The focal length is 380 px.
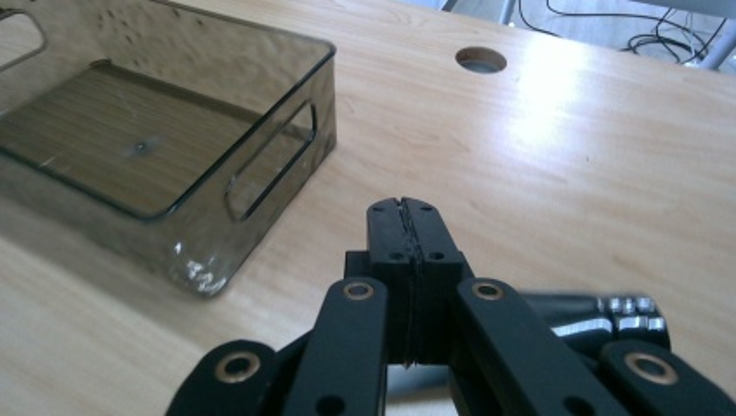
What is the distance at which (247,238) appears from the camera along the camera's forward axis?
0.214 m

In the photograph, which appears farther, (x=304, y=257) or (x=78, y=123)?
(x=78, y=123)

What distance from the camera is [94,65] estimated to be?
34.8cm

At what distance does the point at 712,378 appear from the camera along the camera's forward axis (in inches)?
7.35

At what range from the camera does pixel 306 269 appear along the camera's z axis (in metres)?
0.221

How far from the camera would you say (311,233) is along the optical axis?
0.237 metres

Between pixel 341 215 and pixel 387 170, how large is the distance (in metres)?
0.052

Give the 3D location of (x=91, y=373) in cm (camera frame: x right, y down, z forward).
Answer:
(-13.5, 8.1, 18.3)

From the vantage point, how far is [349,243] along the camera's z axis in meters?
0.232

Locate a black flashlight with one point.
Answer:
[599, 316]

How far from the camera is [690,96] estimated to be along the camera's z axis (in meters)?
0.334

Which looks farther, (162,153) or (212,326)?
(162,153)

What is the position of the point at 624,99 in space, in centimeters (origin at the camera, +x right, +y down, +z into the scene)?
(22.6, -9.5, 33.0)

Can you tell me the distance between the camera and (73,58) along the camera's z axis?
33.3 centimetres

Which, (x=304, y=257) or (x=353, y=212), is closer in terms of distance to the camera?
(x=304, y=257)

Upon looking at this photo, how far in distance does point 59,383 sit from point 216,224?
10.8cm

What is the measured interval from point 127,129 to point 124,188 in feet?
0.212

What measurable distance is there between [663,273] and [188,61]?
368 mm
